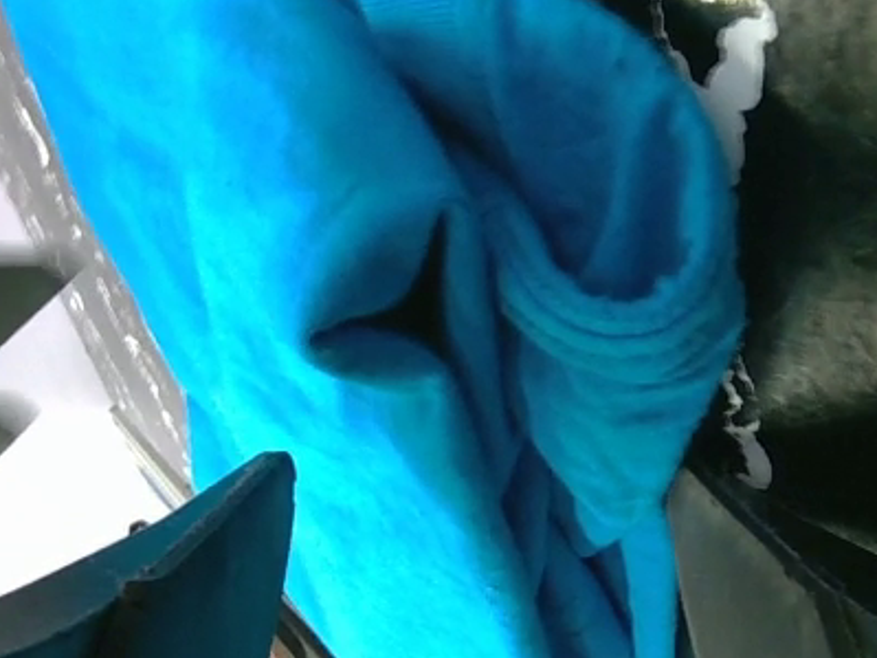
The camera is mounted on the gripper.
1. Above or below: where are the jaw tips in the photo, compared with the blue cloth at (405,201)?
Below
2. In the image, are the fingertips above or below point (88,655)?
Above
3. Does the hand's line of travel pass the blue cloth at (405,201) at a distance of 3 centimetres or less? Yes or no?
No
